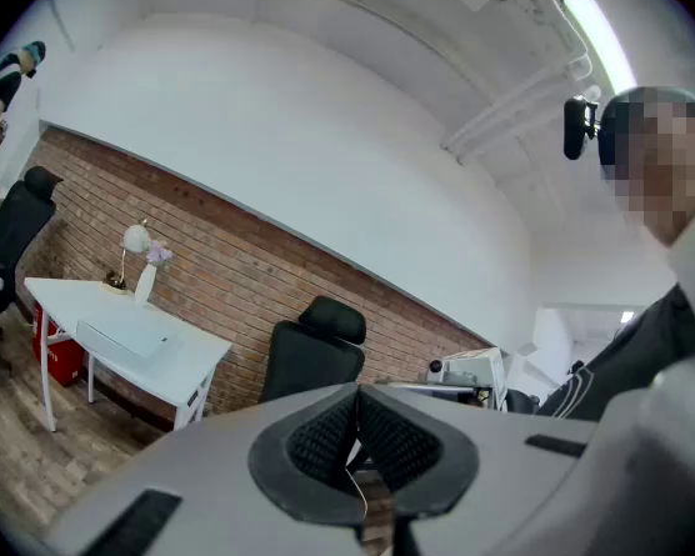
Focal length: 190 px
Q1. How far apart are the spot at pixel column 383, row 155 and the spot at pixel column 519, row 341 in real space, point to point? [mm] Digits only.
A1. 2430

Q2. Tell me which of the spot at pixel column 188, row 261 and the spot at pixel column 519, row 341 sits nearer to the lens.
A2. spot at pixel column 188, row 261

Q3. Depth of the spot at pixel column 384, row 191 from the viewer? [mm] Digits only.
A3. 1129

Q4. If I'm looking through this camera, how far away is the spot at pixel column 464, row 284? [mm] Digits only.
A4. 1329

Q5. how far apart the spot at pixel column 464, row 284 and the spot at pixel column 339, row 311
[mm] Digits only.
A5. 1047

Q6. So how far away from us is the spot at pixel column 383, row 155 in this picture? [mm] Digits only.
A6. 1149

